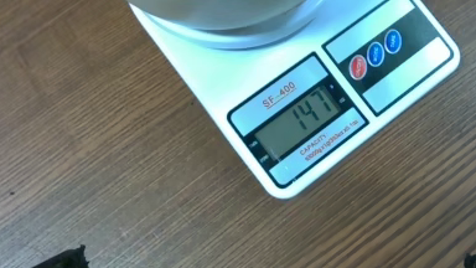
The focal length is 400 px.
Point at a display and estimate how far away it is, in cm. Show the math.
Pixel: (305, 123)
Edges: (264, 147), (332, 96)
Apparent size = √((332 − 264)² + (147 − 96)²) = 85 px
Real size ≈ 5.1 cm
Distance from the camera = focal length × real size / apparent size = 400 × 5.1 / 85 = 24.0 cm
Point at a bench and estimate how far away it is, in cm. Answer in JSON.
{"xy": [15, 158], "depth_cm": 25.2}
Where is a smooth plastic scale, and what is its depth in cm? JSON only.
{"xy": [215, 67], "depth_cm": 24.4}
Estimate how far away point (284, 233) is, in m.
0.244
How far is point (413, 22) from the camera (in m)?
0.256
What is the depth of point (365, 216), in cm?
24.8
